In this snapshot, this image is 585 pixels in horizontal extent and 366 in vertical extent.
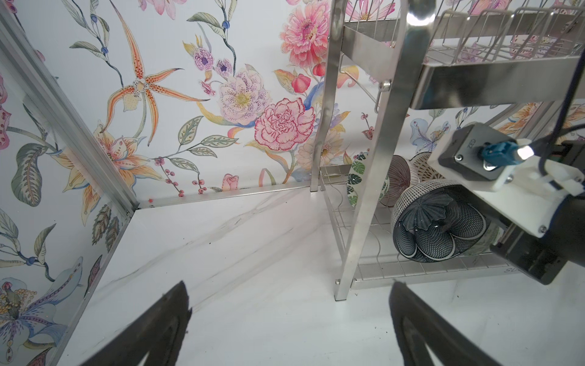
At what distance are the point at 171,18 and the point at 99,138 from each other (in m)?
0.302

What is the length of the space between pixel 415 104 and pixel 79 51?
0.546 meters

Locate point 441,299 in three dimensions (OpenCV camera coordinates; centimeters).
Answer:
(27.4, 20.4, 36.9)

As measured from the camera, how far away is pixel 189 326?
34.8 cm

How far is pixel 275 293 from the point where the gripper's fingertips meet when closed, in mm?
327

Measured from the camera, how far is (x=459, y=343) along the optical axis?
6.1 cm

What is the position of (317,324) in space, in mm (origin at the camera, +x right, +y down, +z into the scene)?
(48, 231, 346)

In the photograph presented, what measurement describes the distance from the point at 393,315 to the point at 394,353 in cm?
31.8

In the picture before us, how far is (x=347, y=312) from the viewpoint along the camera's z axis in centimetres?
35.8

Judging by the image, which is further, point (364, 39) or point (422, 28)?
point (364, 39)

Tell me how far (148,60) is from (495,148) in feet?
1.713

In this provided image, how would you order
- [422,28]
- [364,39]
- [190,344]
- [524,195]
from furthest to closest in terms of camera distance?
[190,344] → [364,39] → [524,195] → [422,28]

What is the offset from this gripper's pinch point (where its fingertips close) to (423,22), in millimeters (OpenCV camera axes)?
(87, -145, 38)

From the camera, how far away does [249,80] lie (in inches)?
17.71

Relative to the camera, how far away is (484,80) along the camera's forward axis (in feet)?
0.489

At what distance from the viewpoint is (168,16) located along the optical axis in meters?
0.364

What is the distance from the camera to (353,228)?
0.252 m

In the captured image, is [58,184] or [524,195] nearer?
[524,195]

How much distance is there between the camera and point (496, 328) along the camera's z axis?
336 mm

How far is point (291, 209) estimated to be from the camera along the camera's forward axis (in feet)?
1.732

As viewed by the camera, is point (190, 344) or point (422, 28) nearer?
point (422, 28)

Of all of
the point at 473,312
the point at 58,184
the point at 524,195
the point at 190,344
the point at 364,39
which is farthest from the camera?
the point at 58,184

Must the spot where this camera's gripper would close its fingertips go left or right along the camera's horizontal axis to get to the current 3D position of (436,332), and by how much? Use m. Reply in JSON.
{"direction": "right", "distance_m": 0.048}

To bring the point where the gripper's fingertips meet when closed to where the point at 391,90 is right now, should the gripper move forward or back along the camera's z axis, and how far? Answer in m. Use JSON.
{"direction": "forward", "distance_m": 0.060}

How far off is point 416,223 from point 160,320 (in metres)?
0.322

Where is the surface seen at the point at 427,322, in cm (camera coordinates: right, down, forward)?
(4.7, 4.6, 7.0)

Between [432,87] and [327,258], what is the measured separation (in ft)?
1.171
